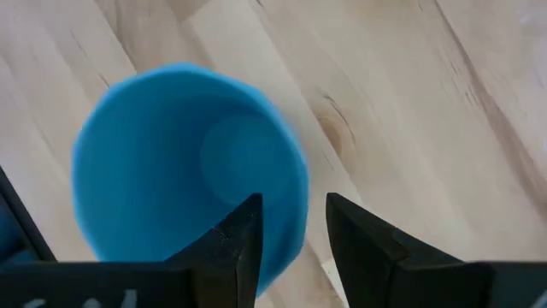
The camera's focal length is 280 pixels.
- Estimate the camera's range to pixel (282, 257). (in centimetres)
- Pixel (282, 257) sits about 9.7 cm away.
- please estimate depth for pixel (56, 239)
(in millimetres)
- That's 224 mm.
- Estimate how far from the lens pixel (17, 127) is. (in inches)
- Its depth is about 8.6 in.
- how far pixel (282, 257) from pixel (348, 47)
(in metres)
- 0.134 m
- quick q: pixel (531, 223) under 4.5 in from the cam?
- nope
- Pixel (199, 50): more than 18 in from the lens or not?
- nope
